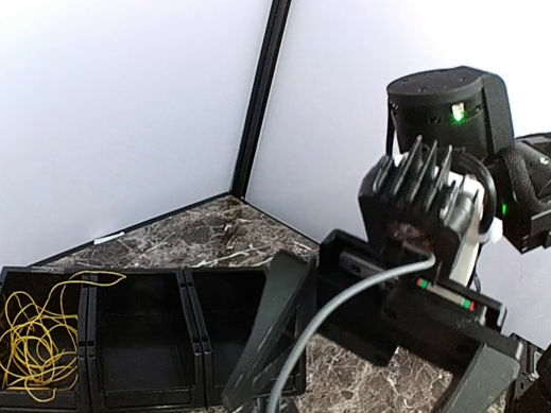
How far does the surface at (169, 119) lie from the point of view of this shot? Roughly is fine. Reply in plain English. From the viewpoint of this photo, the surface at (169, 119) is 65 cm away.
Which of these two is further from the camera: the surface at (406, 284), the surface at (117, 291)? Reply in plain English. Between the surface at (406, 284) and the surface at (117, 291), the object deeper in the scene is the surface at (117, 291).
i need the depth for the surface at (403, 54)
Roughly is fine. Reply in plain English. In this image, the depth of the surface at (403, 54) is roughly 62 cm.
